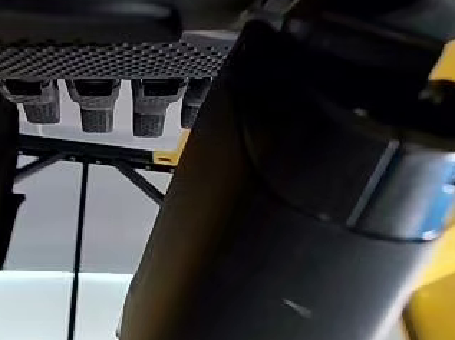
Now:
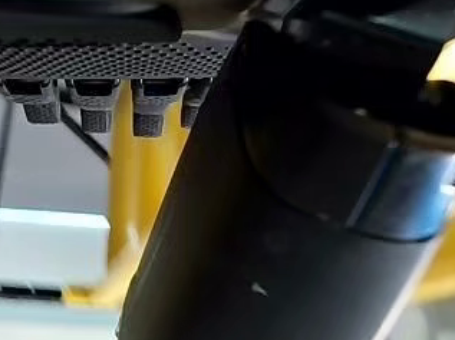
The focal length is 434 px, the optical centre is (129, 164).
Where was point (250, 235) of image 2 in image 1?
on the gripper
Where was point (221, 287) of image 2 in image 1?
on the gripper
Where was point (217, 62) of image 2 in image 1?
on the gripper
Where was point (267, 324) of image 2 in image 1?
on the gripper
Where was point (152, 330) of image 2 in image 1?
on the gripper
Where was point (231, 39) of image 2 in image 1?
on the gripper
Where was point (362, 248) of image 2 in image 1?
on the gripper
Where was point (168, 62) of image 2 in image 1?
on the gripper
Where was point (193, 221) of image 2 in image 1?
on the gripper
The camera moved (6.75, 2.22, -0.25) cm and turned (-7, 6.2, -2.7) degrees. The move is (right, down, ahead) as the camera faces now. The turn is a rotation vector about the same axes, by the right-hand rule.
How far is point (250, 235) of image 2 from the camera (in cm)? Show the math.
Match in image 1: it moves with the camera, so can't triangulate
Depth ≈ 6.0 cm
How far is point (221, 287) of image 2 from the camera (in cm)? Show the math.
Match in image 1: it moves with the camera, so can't triangulate
Depth ≈ 6.5 cm
